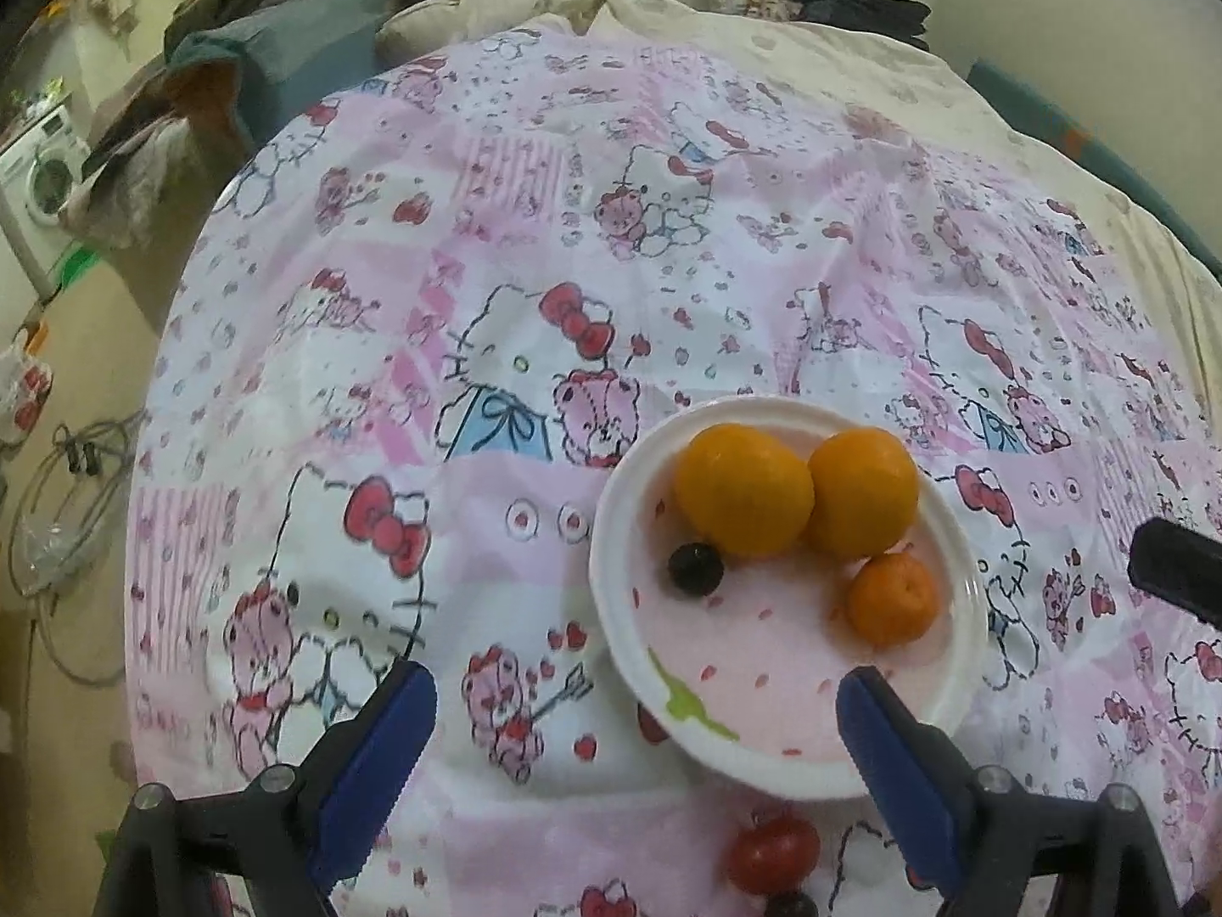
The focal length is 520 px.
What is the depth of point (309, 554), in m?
0.19
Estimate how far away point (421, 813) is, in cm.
16.2
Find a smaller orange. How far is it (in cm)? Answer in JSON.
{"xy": [893, 607], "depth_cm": 21.1}
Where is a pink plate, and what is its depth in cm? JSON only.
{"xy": [737, 672], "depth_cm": 21.7}
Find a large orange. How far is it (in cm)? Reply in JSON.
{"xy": [742, 488], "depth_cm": 20.8}
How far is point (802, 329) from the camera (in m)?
0.29
